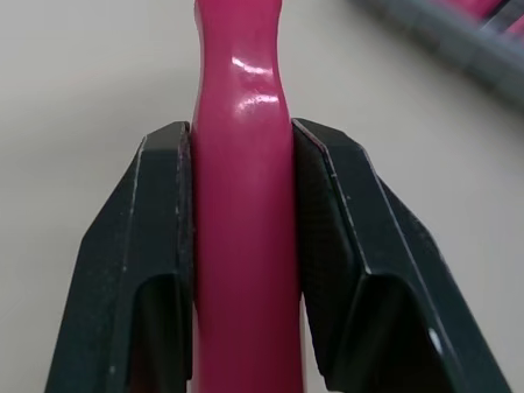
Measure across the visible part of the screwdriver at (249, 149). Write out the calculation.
Real size: about 1.9 cm
Opposite edges: (193, 151), (293, 149)
Size in pixels = sqrt((293 - 193)^2 + (151 - 149)^2) = 100 px
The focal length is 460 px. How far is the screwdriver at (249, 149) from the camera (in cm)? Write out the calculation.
Depth = focal length * real size / size in pixels = 460 * 1.9 / 100 = 8.7 cm
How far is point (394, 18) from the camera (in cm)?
20.0
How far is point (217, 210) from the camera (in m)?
0.079
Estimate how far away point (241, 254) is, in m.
0.076
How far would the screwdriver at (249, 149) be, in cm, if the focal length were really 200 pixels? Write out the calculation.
Depth = focal length * real size / size in pixels = 200 * 1.9 / 100 = 3.8 cm
